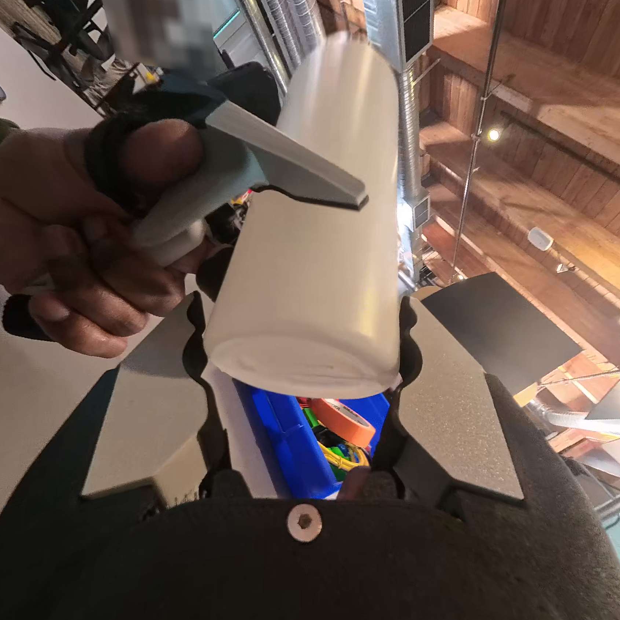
Based on this photo, what's the distance between pixel (x=559, y=85) and the bottle at (x=315, y=273)? In centimetres, please. Tell me briefly.

~334.2 cm

Looking at this photo, is the orange tape roll at (x=345, y=418) farther from the camera than pixel (x=273, y=293)? Reply YES or NO.

YES

Let me know the depth of the bottle at (x=315, y=273). In centimetres, please. Tell me briefly.

Looks like 8.6 cm.

